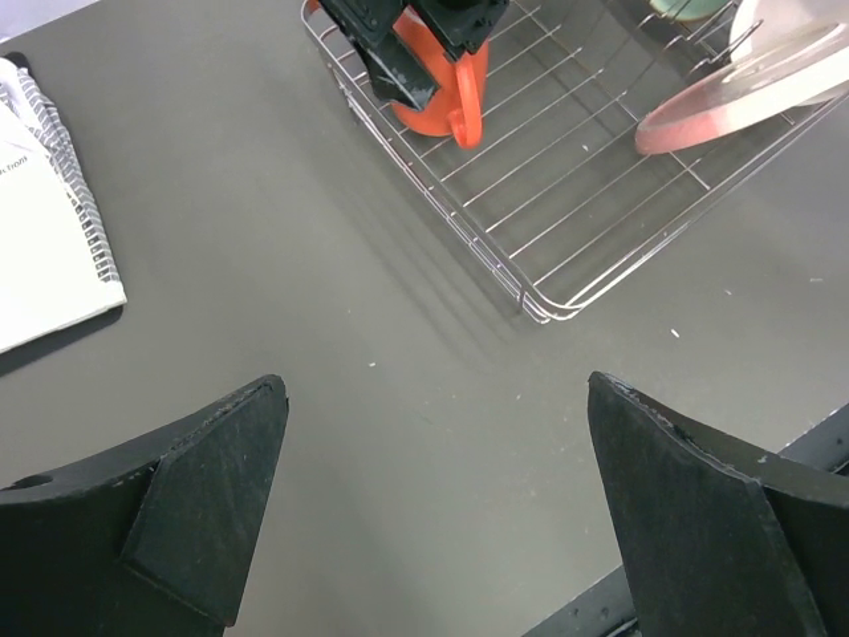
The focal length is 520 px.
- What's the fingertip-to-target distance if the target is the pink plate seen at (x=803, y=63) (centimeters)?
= 31.1
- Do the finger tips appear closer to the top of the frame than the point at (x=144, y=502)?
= Yes.
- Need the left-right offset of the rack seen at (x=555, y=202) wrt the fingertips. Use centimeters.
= 10.6 to the right
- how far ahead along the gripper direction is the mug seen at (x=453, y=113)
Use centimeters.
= 31.3
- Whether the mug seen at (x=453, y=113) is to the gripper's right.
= Yes.
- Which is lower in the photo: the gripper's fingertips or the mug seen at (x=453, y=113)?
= The gripper's fingertips.
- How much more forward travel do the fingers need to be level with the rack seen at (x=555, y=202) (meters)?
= 0.296
